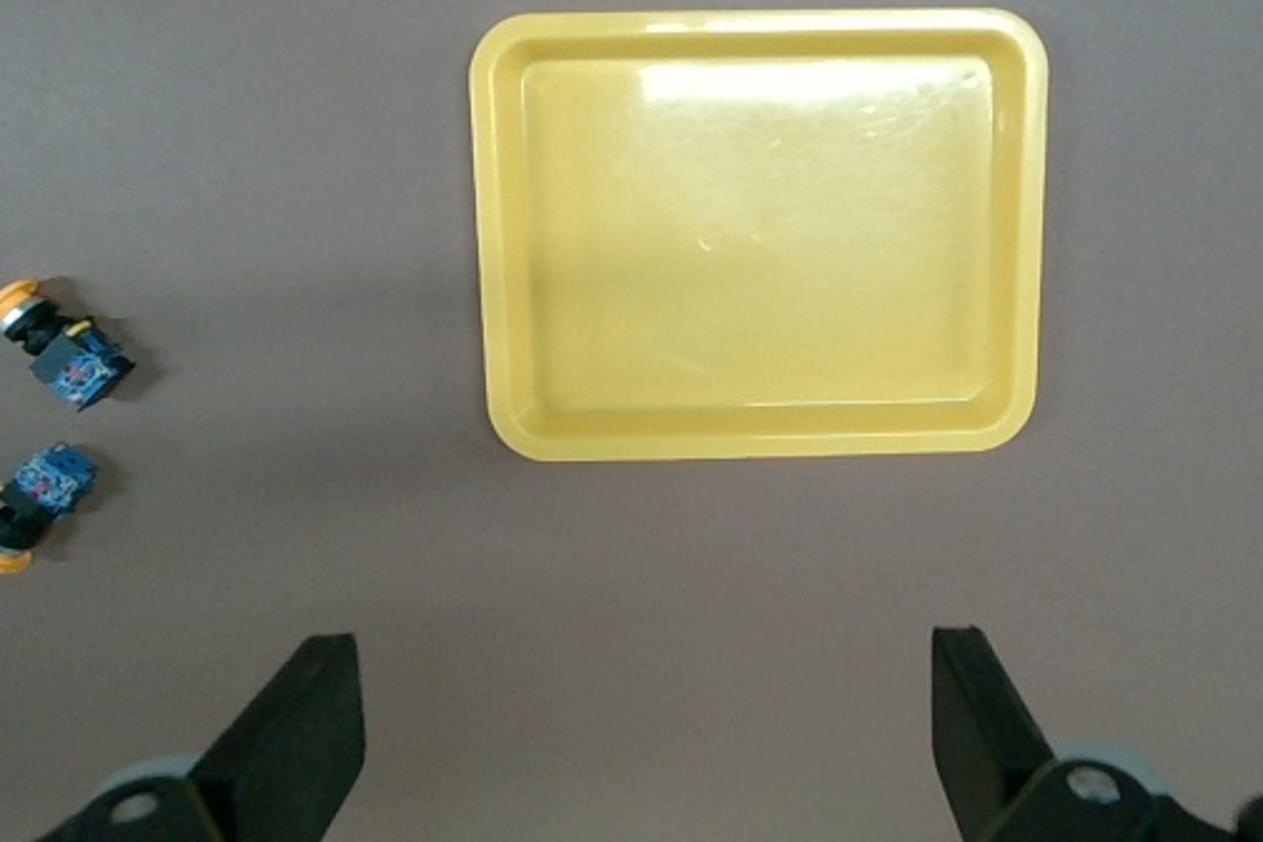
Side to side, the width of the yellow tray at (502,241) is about 33.3 centimeters.
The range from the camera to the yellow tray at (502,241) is 57.0 centimeters.
